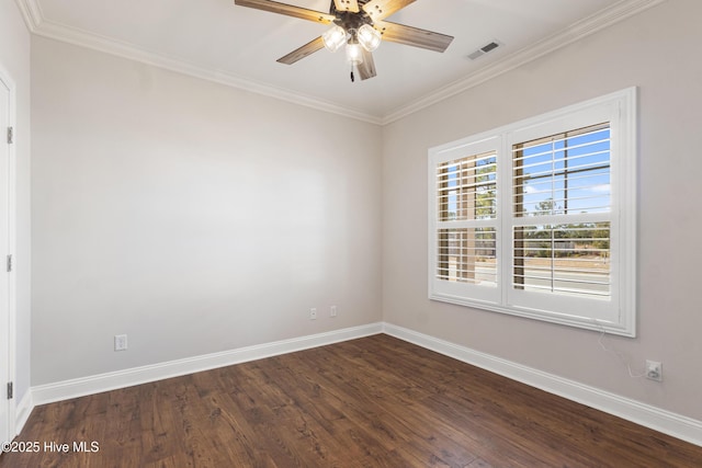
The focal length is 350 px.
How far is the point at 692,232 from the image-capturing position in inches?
86.3

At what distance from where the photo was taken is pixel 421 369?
335 cm

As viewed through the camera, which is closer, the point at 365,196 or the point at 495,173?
the point at 495,173

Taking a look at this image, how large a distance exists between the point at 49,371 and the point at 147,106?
2.27 meters

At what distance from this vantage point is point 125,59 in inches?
117

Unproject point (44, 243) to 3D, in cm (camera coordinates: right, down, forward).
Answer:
(-233, 7, 266)

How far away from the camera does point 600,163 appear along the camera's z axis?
2.57 metres

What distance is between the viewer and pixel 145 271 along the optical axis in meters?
3.06

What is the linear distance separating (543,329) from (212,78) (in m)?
3.78

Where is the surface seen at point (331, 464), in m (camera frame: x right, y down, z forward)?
(-0.11, 1.30, 1.97)

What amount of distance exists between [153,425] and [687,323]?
11.6ft

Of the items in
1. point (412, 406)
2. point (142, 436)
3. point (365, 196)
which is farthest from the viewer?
point (365, 196)

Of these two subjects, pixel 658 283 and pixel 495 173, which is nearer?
pixel 658 283

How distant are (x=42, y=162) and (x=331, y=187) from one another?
265 centimetres

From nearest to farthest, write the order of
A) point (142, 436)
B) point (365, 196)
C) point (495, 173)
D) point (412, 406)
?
point (142, 436) < point (412, 406) < point (495, 173) < point (365, 196)

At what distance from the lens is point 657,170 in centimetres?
233

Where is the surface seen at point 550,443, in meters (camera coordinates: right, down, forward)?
(1.22, 1.28, 2.14)

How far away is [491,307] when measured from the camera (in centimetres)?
332

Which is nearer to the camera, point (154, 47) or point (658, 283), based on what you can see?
point (658, 283)

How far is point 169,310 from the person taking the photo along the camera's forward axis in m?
3.18

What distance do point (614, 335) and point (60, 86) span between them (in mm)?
4570

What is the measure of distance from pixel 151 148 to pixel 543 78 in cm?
343

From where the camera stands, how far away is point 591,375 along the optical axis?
8.60 ft
